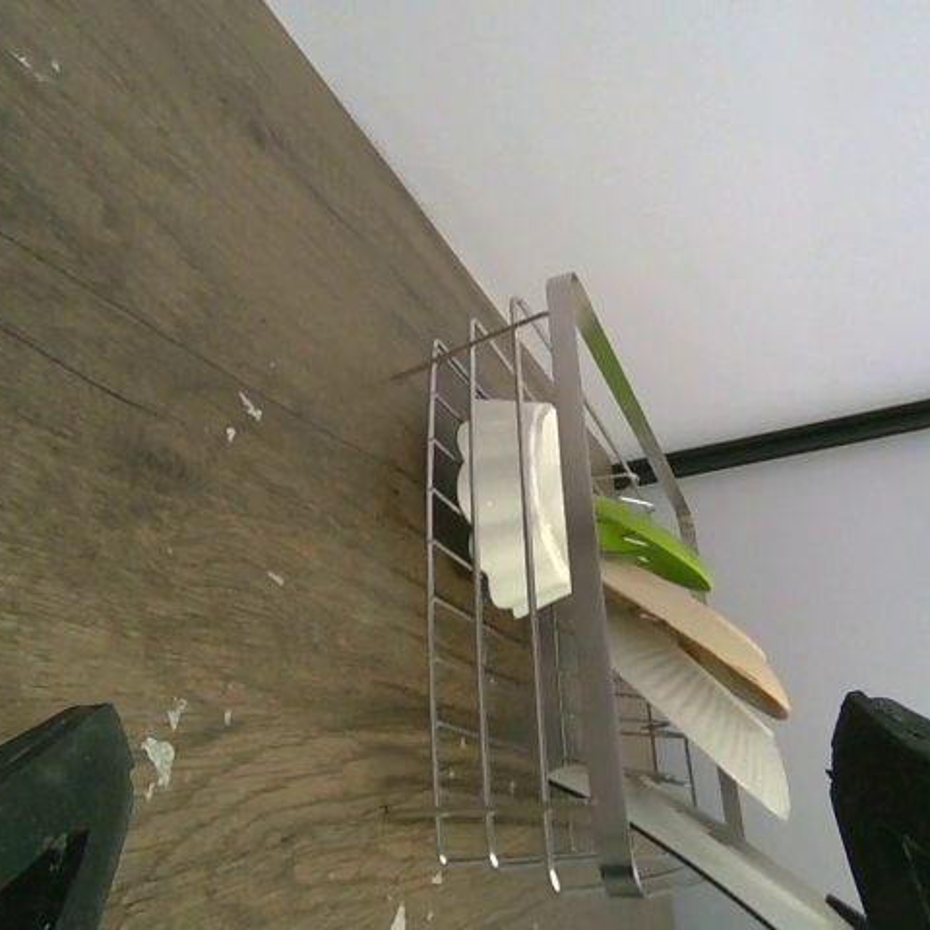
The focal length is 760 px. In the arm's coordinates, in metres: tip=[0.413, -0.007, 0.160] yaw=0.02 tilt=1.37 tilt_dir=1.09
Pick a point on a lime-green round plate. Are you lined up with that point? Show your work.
Lime-green round plate: at (628, 533)
Where the gripper would land, going straight down: left of the picture
Gap right in the picture ~ 0.373 m
Gap up in the picture ~ 0.235 m
Picture right, in the arm's axes = (cos(yaw), sin(yaw)) = (cos(0.02), sin(0.02)) = (1.000, 0.020)
Picture up, in the arm's axes = (-sin(yaw), cos(yaw)) = (-0.020, 1.000)
Move = gap right * picture right + gap up * picture up = 0.373 * (1.000, 0.020) + 0.235 * (-0.020, 1.000) = (0.368, 0.242) m
New position = tip + move = (0.413, -0.007) + (0.368, 0.242) = (0.781, 0.235) m
Length of the move = sqrt(0.368**2 + 0.242**2) = 0.440 m
Lined up (within 0.02 m)? 0.440 >= 0.02, so no
